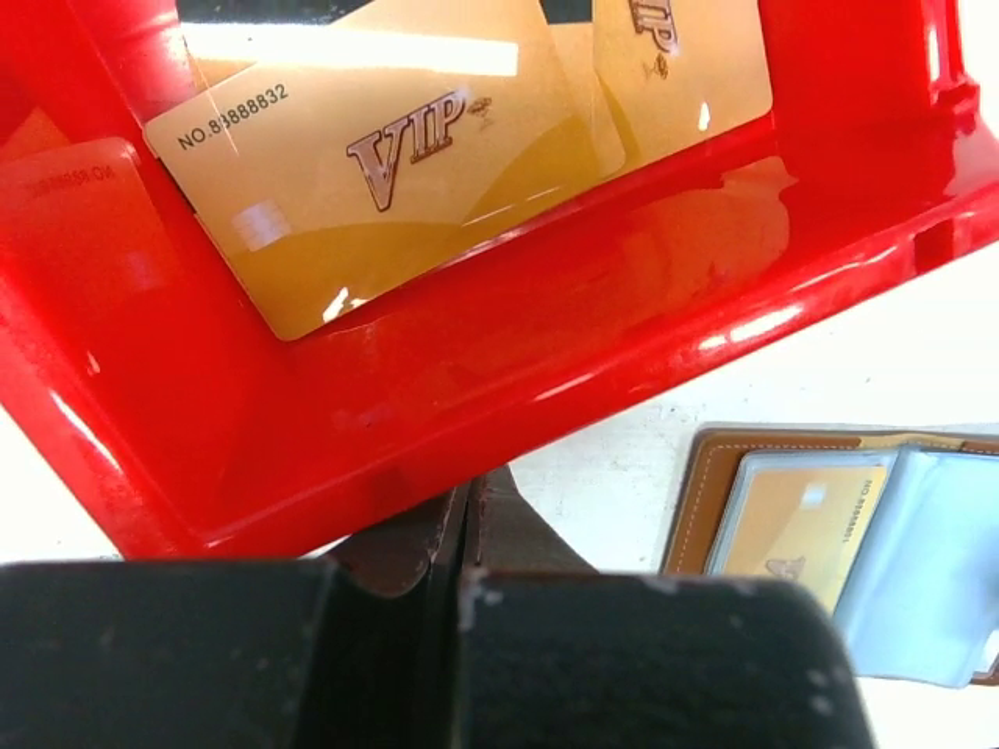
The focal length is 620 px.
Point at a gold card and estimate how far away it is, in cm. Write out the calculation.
Pixel: (414, 128)
Edge pixels: (208, 231), (554, 51)
Span in the image = √((554 − 208)² + (231 − 51)²) = 390 px
True span ≈ 8.6 cm
Distance = focal length × true span ÷ span in the image = 620 × 8.6 ÷ 390 = 13.7 cm
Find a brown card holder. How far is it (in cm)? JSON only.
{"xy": [720, 448], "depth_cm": 18.9}
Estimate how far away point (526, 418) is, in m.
0.091
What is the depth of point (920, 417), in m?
0.209
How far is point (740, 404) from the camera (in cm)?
19.0
